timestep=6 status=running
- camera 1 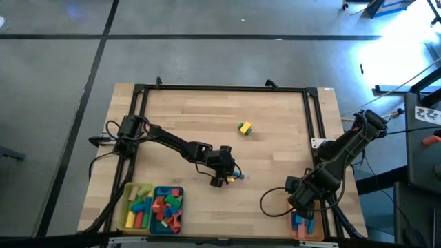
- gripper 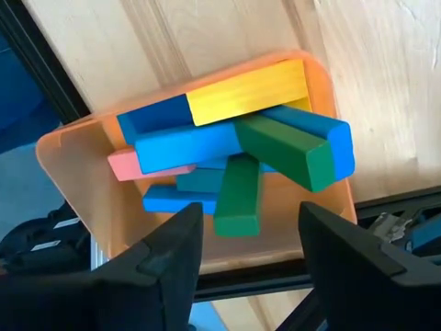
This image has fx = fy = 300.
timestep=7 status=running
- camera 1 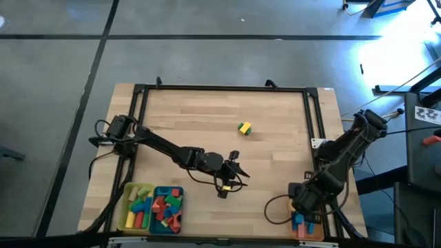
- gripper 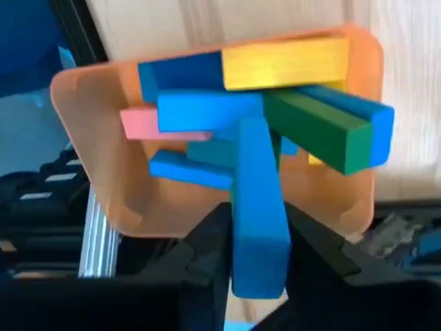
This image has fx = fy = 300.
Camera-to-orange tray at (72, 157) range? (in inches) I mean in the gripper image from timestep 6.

8.4 inches.

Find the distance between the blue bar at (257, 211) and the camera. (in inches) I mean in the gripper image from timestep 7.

3.4 inches.

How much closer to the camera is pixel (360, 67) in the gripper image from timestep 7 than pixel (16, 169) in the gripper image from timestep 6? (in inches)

47.5 inches.

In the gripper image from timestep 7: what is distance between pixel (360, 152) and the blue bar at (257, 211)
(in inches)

2.9 inches.

